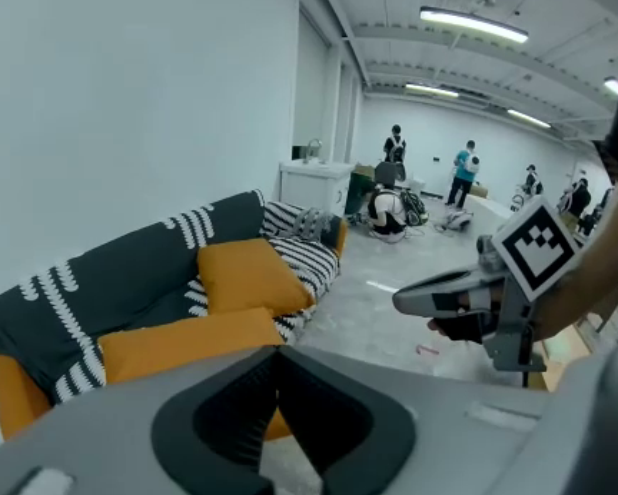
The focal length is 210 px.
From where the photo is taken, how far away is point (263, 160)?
149.9 cm

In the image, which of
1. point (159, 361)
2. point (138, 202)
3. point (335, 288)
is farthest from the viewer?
point (335, 288)

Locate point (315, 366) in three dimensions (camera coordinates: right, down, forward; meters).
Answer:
(0.004, 0.051, 0.087)

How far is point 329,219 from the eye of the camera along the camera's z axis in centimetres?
136.8

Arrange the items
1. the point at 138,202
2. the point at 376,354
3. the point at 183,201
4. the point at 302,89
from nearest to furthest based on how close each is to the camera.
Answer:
the point at 138,202 → the point at 183,201 → the point at 376,354 → the point at 302,89

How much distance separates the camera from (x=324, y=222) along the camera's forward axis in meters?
1.372

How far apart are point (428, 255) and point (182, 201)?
2.469 metres

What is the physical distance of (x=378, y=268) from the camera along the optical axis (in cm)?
197.7

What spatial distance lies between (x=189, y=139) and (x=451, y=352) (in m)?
1.848

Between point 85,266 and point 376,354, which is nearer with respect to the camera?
point 85,266

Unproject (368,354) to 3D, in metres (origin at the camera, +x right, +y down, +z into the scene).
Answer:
(0.335, 0.582, 1.116)

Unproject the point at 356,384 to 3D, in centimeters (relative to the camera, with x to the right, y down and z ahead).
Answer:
(1.9, 5.1, 7.3)

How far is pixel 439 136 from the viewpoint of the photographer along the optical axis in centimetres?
464.3

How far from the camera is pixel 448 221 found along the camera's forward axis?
3407 millimetres

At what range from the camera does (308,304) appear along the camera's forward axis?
0.794 meters

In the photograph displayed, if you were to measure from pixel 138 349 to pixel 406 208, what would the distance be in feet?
8.379

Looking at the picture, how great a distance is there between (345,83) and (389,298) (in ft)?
12.971

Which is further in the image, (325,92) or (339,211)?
(325,92)

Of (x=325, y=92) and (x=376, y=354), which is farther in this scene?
(x=325, y=92)

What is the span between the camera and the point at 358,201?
2.638 m

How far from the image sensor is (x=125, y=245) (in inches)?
24.97

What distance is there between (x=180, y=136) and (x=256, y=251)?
627 mm

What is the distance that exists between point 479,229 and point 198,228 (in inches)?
142.63
